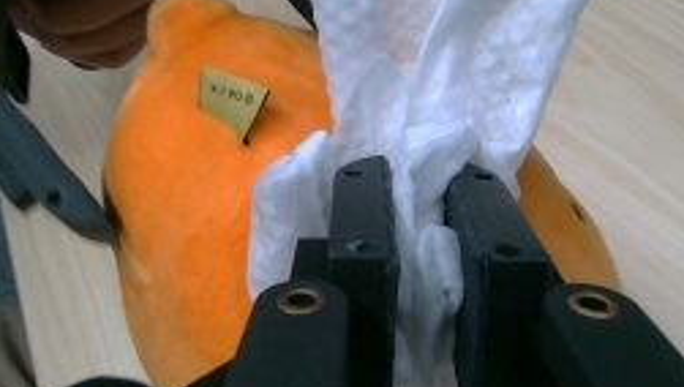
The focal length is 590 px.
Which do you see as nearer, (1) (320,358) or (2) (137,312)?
(1) (320,358)

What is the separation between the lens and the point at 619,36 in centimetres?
26.1

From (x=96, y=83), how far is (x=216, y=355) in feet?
0.90

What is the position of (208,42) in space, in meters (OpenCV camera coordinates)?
(-0.030, -0.035, 0.134)

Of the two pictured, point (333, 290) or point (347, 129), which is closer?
point (333, 290)

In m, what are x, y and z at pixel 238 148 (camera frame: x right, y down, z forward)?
(-0.020, -0.009, 0.113)

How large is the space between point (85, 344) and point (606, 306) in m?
0.21

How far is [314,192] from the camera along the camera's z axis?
0.308 feet

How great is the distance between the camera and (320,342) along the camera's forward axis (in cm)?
6.1

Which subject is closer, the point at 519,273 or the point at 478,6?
the point at 519,273

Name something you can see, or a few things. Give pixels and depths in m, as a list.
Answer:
- white wipe [431, 94]: 0.104 m

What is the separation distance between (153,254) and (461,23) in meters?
0.07

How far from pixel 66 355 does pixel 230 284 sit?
0.520 ft

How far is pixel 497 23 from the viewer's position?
0.10m

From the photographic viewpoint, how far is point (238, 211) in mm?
104

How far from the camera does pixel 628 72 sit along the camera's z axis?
248 millimetres

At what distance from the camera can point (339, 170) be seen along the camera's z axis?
95 millimetres

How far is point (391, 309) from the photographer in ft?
0.24
